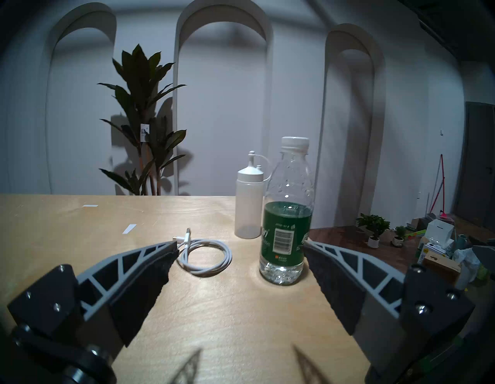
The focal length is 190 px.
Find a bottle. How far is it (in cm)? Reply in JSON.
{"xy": [289, 196], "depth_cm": 21.5}
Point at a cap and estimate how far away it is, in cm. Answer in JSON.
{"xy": [291, 143], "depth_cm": 20.9}
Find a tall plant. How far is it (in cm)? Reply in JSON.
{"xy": [141, 72], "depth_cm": 107.0}
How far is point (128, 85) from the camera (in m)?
1.068
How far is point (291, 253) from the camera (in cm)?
22.4
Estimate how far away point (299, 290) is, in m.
0.230
